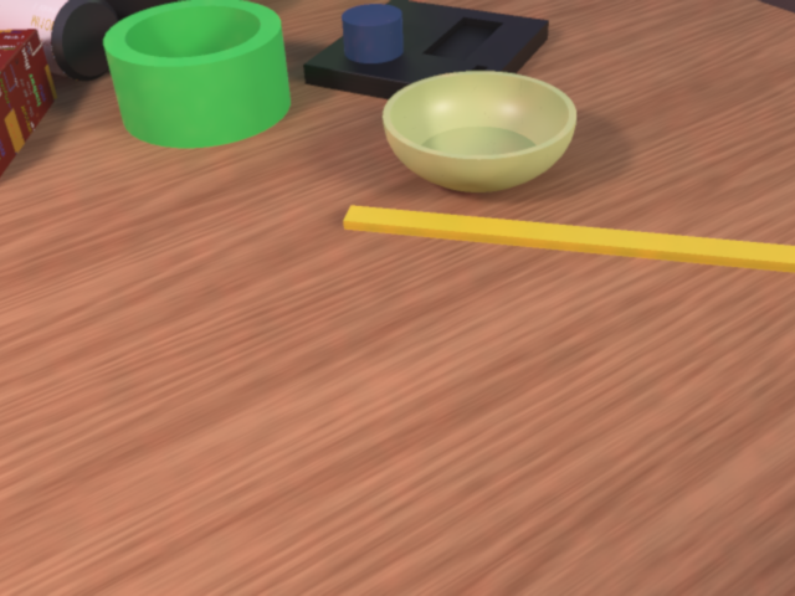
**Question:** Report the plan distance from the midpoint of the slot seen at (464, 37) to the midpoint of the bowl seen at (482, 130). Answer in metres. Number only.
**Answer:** 0.143

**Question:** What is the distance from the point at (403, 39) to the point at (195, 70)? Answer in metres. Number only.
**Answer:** 0.157

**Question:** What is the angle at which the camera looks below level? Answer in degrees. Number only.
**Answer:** 38

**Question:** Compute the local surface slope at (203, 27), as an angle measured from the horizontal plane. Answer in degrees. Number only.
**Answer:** 90

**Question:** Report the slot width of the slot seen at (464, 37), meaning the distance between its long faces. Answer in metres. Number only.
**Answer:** 0.029

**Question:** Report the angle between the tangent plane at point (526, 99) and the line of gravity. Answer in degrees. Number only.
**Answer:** 20

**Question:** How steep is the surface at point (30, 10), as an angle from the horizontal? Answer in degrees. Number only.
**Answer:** 42

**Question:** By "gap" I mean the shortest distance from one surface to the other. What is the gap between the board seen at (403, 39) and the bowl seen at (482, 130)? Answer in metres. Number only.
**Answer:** 0.016

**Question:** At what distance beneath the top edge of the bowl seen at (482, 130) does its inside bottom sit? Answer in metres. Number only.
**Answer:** 0.025

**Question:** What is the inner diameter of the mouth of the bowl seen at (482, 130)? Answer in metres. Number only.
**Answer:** 0.089

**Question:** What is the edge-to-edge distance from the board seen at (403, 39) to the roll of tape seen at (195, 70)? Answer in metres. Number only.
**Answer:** 0.013

